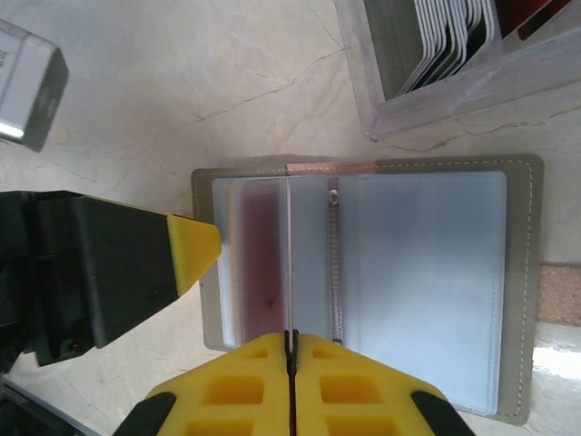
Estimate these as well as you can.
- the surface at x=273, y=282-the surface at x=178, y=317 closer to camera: the surface at x=273, y=282
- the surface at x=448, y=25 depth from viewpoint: 9 centimeters
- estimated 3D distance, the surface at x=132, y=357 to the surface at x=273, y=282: 15 centimeters
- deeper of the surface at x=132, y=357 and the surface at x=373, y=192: the surface at x=132, y=357
